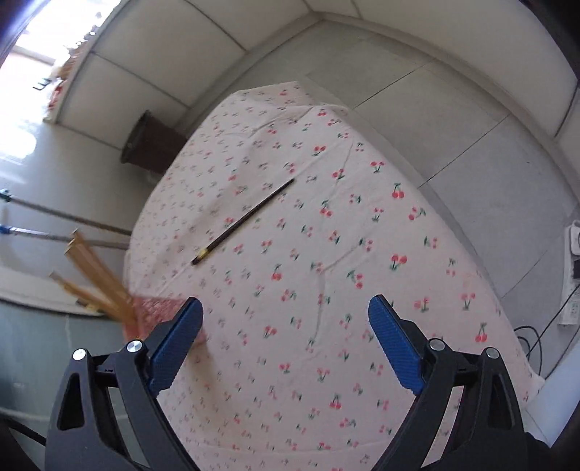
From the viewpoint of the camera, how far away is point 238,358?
24.4 cm

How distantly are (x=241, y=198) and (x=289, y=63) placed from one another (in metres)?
0.82

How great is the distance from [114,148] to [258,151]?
1.08m

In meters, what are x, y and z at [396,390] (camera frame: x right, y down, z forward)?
(0.098, 0.135, 0.147)

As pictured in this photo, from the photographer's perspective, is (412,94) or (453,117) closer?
(453,117)

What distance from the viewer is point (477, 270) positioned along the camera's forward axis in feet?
0.46

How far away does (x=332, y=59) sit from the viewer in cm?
60.9

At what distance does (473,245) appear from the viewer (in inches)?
12.69

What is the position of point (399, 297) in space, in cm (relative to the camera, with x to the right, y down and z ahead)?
(9.6, 5.0, 16.9)

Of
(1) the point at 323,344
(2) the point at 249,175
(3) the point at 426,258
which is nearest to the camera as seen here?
(3) the point at 426,258

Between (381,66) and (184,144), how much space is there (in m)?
0.85

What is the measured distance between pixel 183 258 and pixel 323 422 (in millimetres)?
310

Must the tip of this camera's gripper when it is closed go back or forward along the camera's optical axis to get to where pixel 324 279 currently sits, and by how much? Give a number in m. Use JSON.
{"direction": "forward", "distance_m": 0.080}

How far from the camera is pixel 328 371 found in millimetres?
186

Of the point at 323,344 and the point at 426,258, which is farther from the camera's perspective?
the point at 323,344

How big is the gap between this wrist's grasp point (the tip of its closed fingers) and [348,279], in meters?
0.09

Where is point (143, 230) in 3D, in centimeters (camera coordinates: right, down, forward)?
(-34.5, -2.1, 46.0)

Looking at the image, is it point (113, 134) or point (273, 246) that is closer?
point (273, 246)

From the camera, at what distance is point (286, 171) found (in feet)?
0.86

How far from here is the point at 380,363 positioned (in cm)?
16.3

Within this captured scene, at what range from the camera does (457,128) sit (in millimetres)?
363

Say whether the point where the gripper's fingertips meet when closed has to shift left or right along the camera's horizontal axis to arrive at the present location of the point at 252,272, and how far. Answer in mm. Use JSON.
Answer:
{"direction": "left", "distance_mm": 41}

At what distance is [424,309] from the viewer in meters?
0.15

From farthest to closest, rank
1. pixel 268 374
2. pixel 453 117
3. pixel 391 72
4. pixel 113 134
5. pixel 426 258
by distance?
pixel 113 134 → pixel 391 72 → pixel 453 117 → pixel 268 374 → pixel 426 258

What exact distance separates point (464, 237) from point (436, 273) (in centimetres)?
28.9

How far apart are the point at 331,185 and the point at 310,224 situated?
0.153 feet

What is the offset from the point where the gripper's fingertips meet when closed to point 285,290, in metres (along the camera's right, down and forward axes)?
(-0.002, 0.017, 0.101)
